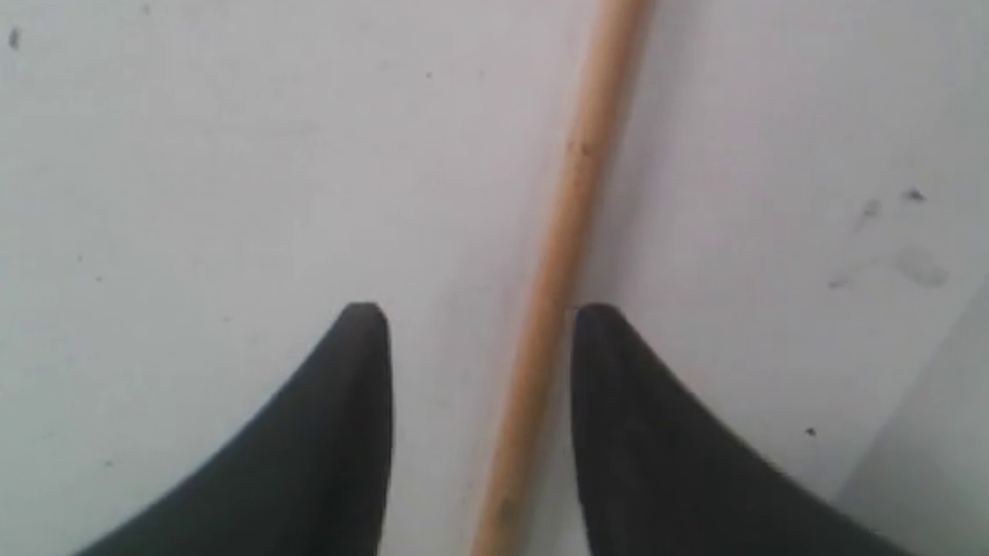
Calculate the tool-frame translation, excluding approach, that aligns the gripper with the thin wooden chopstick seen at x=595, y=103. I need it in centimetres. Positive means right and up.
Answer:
2.1, 3.3
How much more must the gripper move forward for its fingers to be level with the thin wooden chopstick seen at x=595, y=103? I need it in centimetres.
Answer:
4.2
